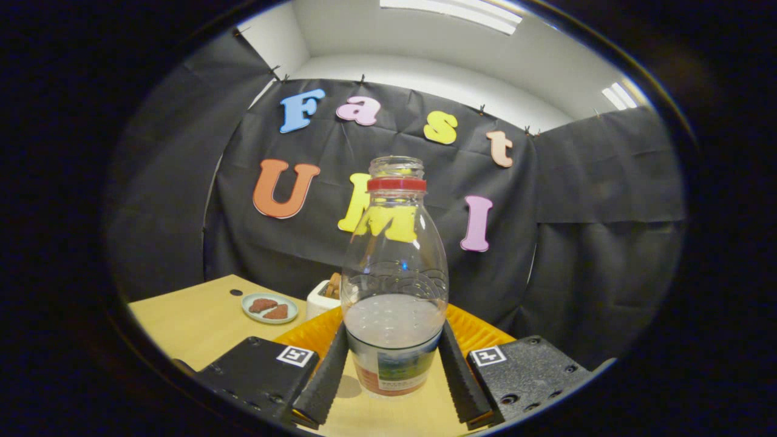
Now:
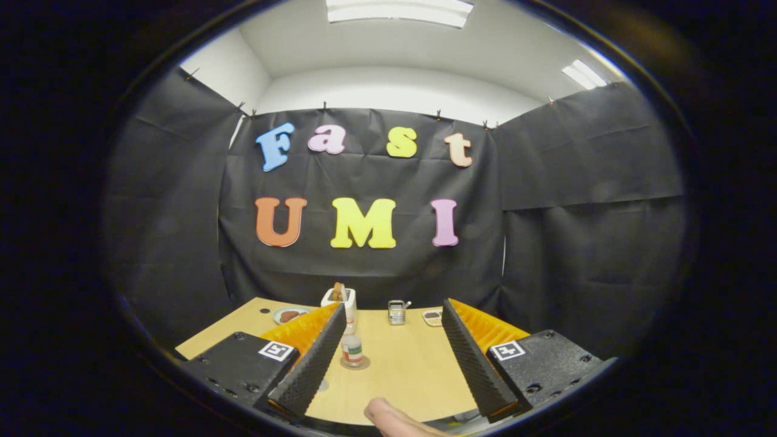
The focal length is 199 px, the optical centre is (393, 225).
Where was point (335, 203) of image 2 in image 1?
[353, 177]
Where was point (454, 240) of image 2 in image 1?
[484, 246]
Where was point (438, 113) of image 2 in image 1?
[481, 107]
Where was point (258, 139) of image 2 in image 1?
[283, 101]
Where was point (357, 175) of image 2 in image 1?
[385, 151]
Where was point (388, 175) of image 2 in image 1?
[420, 159]
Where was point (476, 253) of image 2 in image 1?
[502, 265]
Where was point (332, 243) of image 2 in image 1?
[340, 224]
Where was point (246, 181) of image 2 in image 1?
[257, 141]
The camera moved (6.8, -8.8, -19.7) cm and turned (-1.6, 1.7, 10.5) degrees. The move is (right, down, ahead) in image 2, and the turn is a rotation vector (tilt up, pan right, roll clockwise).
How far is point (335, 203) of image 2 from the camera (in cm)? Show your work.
Match in image 1: (353, 177)
Lens distortion: too large to triangulate
Depth ≈ 103.7 cm
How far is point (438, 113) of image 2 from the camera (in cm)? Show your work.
Match in image 1: (481, 107)
Lens distortion: too large to triangulate
Depth ≈ 120.7 cm
